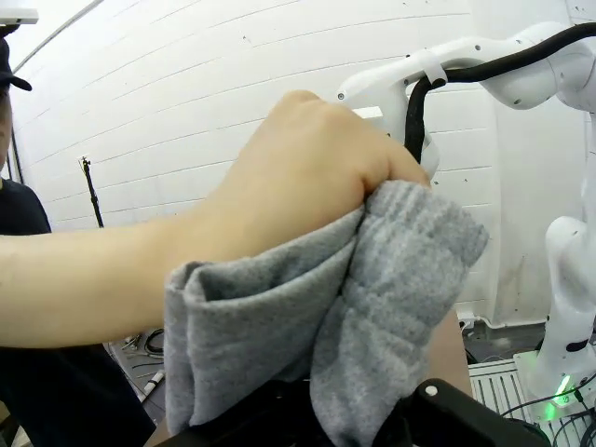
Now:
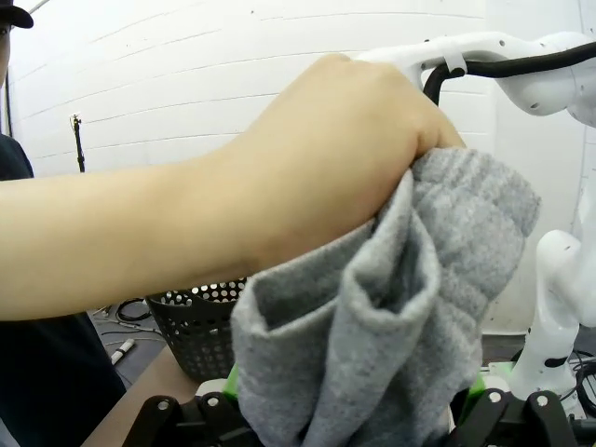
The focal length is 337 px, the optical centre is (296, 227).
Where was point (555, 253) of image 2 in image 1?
[564, 240]
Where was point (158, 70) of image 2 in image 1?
[160, 104]
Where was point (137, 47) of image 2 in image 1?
[136, 84]
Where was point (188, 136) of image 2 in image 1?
[197, 166]
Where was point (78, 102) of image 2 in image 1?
[85, 144]
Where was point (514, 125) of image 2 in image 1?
[514, 115]
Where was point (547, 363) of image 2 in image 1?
[568, 348]
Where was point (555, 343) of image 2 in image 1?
[573, 327]
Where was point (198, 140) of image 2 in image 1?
[207, 169]
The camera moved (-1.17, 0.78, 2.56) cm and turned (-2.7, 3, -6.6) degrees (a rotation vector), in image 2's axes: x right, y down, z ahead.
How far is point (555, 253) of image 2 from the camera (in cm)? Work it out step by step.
Same point in image 1: (564, 240)
Lens distortion: too large to triangulate
Depth ~ 50.9 cm
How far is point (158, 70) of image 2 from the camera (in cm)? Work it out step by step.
Same point in image 1: (160, 104)
Lens distortion: too large to triangulate
Depth ~ 180.5 cm
